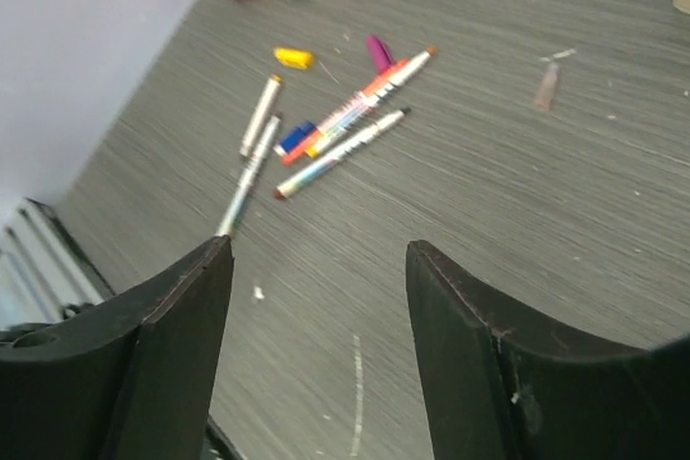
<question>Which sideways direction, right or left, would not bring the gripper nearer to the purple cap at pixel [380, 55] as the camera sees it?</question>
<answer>left</answer>
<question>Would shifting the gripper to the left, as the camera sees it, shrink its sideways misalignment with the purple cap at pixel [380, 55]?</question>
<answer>no</answer>
